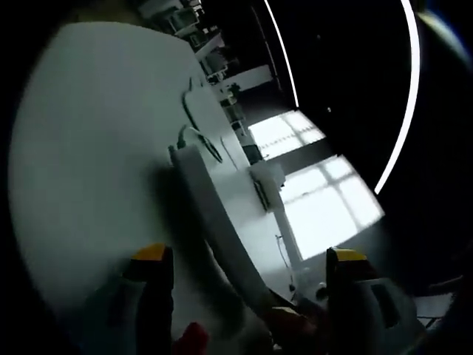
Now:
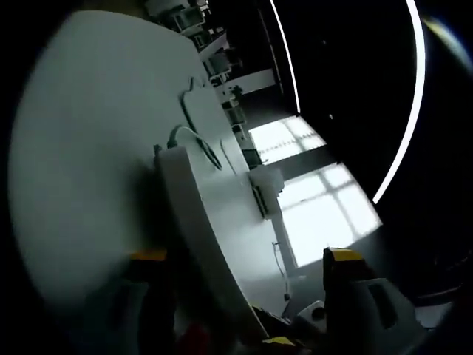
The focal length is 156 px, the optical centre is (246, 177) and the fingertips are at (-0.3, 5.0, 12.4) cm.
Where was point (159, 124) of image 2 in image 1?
[166, 125]
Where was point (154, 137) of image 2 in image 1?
[164, 137]
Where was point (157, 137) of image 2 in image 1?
[165, 137]
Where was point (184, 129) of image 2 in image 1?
[188, 128]
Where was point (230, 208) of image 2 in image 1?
[234, 202]
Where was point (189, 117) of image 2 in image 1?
[191, 116]
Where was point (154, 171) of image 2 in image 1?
[171, 170]
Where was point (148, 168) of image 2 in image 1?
[165, 168]
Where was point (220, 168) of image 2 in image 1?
[222, 163]
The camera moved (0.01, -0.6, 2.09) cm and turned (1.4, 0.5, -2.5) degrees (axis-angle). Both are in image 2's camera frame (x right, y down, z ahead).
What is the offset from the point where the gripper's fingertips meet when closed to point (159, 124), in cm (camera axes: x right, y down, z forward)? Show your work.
In image 1: (166, 125)
Lens distortion: too large to triangulate
Depth by eye ~ 17.3 cm
Right of the camera ~ -11.5 cm
Down from the camera ~ -7.0 cm
Offset = (right, down, depth) - fingertips = (-11.5, -7.0, 17.3) - (-0.3, 5.0, 12.4) = (-11.2, -12.0, 4.9) cm
Between the fingers? no
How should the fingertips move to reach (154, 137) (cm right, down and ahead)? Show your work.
In image 1: (164, 137)
Lens distortion: large, but it has little effect on this depth
Without the rotation = (164, 137) rotated by (-1.4, -0.5, 2.5) degrees = (165, 137)
Disparity in x = 165 - 154 = 11 px
Pixels from centre = 165 - 246 = -81 px
Depth = (focal length * move right - pixels from centre * move ahead) / disparity = (156 * 0.01 - (-81) * 2.09) / 11 = (1.56 - (-169.29)) / 11 = 170.85 / 11 = 15.5 cm
Right of the camera ~ -10.8 cm
Down from the camera ~ -4.6 cm
Offset = (right, down, depth) - fingertips = (-10.8, -4.6, 15.5) - (-0.3, 5.0, 12.4) = (-10.5, -9.6, 3.1) cm
Between the fingers? no
